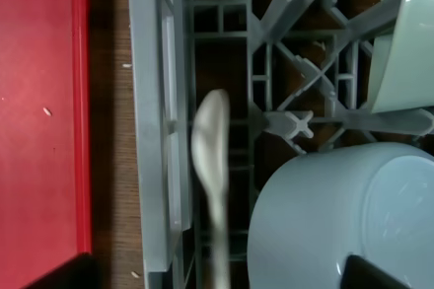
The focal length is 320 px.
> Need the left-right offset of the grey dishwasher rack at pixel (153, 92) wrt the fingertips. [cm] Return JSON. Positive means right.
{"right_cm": -2.3}
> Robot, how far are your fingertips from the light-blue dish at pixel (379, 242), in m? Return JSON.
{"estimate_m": 0.061}
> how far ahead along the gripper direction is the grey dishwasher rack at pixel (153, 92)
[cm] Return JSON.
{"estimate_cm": 4.0}
